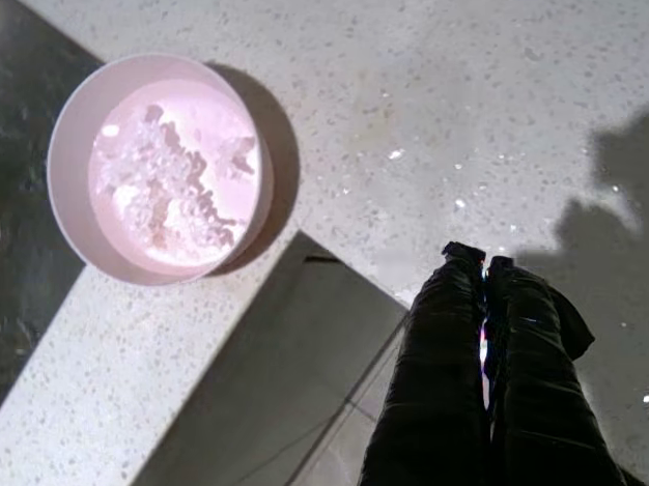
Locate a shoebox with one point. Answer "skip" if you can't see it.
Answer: skip
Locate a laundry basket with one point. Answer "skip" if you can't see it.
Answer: skip
Can you see a bowl? (yes/no)
Answer: yes
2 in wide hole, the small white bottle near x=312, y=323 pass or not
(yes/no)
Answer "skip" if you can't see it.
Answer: skip
